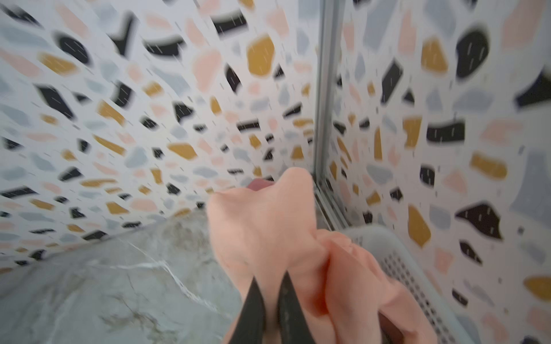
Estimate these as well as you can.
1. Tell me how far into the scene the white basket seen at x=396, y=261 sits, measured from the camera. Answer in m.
About 0.344 m
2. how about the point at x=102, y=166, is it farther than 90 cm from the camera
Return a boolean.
False
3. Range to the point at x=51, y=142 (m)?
About 0.358 m
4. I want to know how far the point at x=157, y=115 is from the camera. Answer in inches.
About 14.8 in
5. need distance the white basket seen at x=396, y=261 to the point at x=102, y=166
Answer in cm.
About 61.3 cm
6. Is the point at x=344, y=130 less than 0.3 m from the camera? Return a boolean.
False
